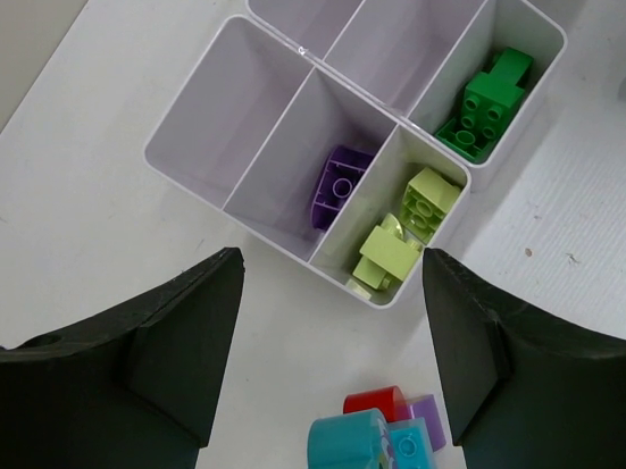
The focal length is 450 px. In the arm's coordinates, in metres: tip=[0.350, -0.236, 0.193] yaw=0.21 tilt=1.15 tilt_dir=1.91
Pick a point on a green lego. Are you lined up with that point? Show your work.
Green lego: at (430, 197)
Where the gripper would land if it went straight down: (398, 285)
Gap right in the image: about 0.023 m
Gap up in the image: about 0.053 m
Image right, in the arm's axes = (cos(yaw), sin(yaw)) = (cos(0.21), sin(0.21)) = (0.978, 0.208)
Image up, in the arm's axes = (-sin(yaw), cos(yaw)) = (-0.208, 0.978)
Move = gap right * image right + gap up * image up = 0.023 * (0.978, 0.208) + 0.053 * (-0.208, 0.978) = (0.011, 0.057) m
Target = tip + move = (0.350, -0.236) + (0.011, 0.057) = (0.361, -0.179) m
Distance to move = sqrt(0.011^2 + 0.057^2) = 0.058 m
Lined up (within 0.02 m)? 0.058 >= 0.02, so no
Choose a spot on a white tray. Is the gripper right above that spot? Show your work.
White tray: at (374, 24)
Where the gripper would land if it went straight down: (398, 285)
Gap right in the image: about 0.001 m
Gap up in the image: about 0.145 m
Image right, in the arm's axes = (cos(yaw), sin(yaw)) = (cos(0.21), sin(0.21)) = (0.978, 0.208)
Image up, in the arm's axes = (-sin(yaw), cos(yaw)) = (-0.208, 0.978)
Move = gap right * image right + gap up * image up = 0.001 * (0.978, 0.208) + 0.145 * (-0.208, 0.978) = (-0.029, 0.142) m
Target = tip + move = (0.350, -0.236) + (-0.029, 0.142) = (0.321, -0.094) m
Distance to move = sqrt((-0.029)^2 + 0.142^2) = 0.145 m
Lined up (within 0.02 m)? 0.145 >= 0.02, so no
